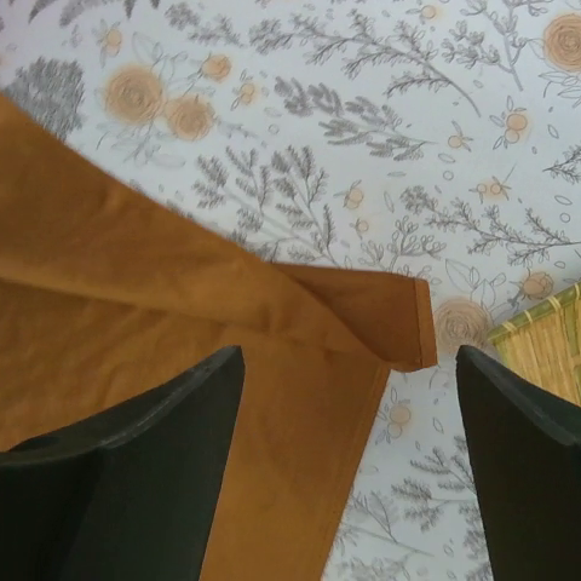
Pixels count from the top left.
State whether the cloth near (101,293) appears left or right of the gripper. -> It's left for the cloth near (101,293).
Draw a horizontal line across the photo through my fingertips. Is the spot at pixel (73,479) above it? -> No.
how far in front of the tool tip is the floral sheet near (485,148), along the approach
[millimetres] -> I'd say 188 millimetres.
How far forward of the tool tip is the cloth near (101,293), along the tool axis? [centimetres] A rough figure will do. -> Around 11 centimetres to go.
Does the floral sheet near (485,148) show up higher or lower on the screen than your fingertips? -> In the frame, the floral sheet near (485,148) appears higher than the fingertips.
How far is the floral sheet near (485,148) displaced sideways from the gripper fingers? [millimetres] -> Looks like 86 millimetres to the right.
